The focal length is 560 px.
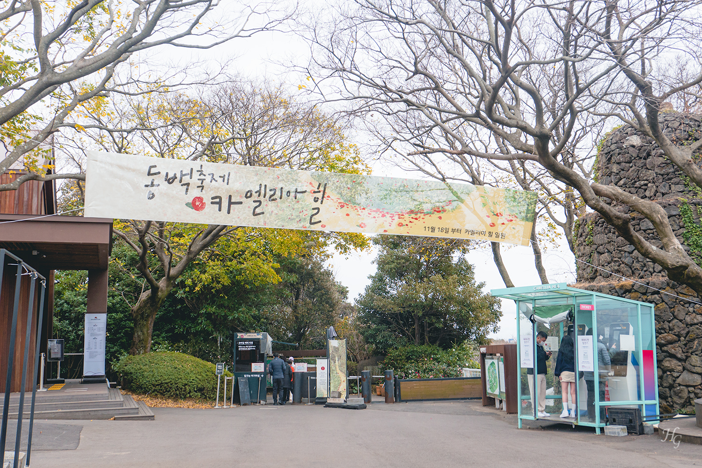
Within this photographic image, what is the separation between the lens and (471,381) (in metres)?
19.3

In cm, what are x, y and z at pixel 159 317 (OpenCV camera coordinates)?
(-839, 365, 2444)

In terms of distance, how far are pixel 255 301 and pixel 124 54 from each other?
1641 cm

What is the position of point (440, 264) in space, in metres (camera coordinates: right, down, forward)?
(4.14, 1.41, 25.81)

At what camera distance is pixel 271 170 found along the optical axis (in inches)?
349

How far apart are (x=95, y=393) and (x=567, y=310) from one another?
11042 mm

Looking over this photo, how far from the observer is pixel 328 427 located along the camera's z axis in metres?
11.3

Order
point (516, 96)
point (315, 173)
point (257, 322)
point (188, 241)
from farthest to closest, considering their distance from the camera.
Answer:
point (257, 322), point (188, 241), point (516, 96), point (315, 173)

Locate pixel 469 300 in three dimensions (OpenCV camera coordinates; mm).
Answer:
(5235, 2953, 24641)

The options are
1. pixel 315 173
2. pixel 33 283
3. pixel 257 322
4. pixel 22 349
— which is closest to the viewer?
pixel 33 283

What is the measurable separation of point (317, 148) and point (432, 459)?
11.5 m

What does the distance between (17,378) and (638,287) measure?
15996mm

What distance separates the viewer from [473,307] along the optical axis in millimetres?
24828

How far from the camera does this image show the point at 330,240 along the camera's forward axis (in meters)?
21.7

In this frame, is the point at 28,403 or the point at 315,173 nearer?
the point at 315,173

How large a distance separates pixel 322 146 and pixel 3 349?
10.6m

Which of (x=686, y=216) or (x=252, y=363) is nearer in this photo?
(x=686, y=216)

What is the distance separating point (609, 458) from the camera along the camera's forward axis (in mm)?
7805

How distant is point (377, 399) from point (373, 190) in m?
13.6

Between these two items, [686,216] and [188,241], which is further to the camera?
[188,241]

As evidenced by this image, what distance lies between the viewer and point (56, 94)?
40.3 ft

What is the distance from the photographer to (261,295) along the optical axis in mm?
25359

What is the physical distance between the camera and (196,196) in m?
8.48
